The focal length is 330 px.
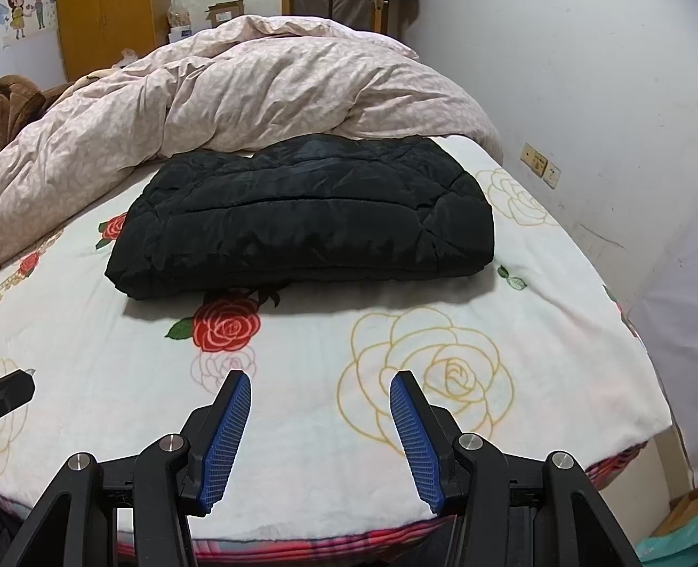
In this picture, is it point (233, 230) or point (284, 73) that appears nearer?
point (233, 230)

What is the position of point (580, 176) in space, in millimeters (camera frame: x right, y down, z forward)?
(881, -408, 962)

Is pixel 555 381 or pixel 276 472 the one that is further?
pixel 555 381

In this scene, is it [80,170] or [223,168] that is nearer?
[223,168]

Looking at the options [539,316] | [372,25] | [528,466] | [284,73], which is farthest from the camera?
[372,25]

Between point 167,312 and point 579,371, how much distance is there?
1.690 feet

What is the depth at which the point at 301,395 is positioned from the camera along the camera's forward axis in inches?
12.25

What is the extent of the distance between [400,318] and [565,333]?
0.703 ft

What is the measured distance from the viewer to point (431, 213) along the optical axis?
38.1 cm

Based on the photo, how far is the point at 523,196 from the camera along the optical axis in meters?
0.507

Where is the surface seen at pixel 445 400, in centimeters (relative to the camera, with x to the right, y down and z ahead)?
(9.9, 11.7, 30.7)

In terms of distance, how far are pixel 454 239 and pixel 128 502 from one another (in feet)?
1.228

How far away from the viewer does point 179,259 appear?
330 mm

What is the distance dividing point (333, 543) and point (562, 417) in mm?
266

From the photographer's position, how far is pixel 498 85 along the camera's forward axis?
1.293 m

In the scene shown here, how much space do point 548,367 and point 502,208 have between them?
0.903 feet

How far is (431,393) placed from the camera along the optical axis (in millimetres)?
314

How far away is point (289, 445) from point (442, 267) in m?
0.251

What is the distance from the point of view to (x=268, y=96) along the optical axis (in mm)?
603

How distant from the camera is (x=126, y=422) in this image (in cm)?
26.7

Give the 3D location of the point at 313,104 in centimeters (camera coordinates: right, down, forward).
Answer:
(-6.8, -38.2, 62.1)

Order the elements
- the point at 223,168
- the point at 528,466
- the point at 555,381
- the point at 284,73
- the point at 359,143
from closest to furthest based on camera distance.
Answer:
the point at 528,466, the point at 555,381, the point at 223,168, the point at 359,143, the point at 284,73

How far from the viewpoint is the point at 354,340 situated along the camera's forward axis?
35.5 centimetres
